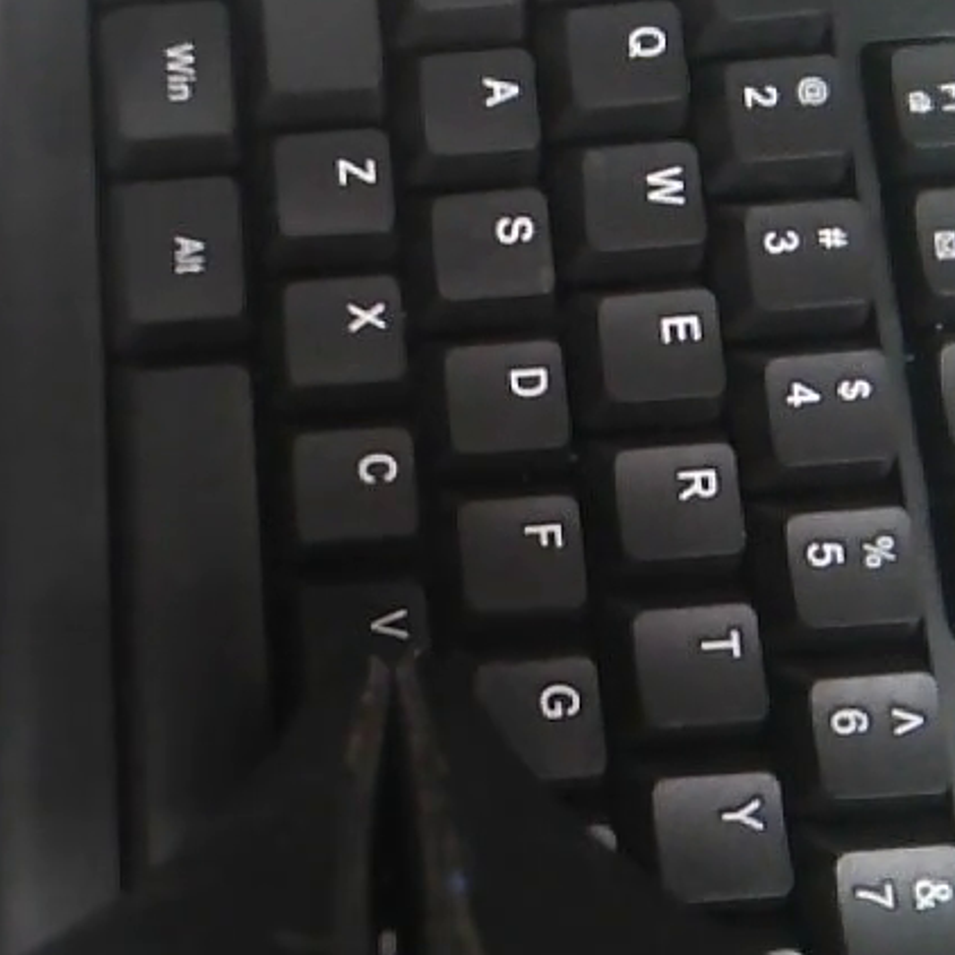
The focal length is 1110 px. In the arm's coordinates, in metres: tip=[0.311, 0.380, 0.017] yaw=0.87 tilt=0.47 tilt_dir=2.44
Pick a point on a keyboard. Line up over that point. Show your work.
Keyboard: at (612, 347)
Going straight down, the gripper lands at: (388, 784)
Error right in the image ≈ 0.026 m
Error up in the image ≈ 0.052 m
Image right, in the arm's axes = (cos(yaw), sin(yaw)) = (cos(0.87), sin(0.87)) = (0.645, 0.764)
Image up, in the arm's axes = (-sin(yaw), cos(yaw)) = (-0.764, 0.645)
Move = error right × image right + error up × image up = 0.026 × (0.645, 0.764) + 0.052 × (-0.764, 0.645) = (-0.023, 0.053) m
New position = tip + move = (0.311, 0.380) + (-0.023, 0.053) = (0.288, 0.433) m
Length of the move = √((-0.023)² + 0.053²) = 0.058 m
Lined up before the move (within 0.02 m)? 0.058 ≥ 0.02, so no
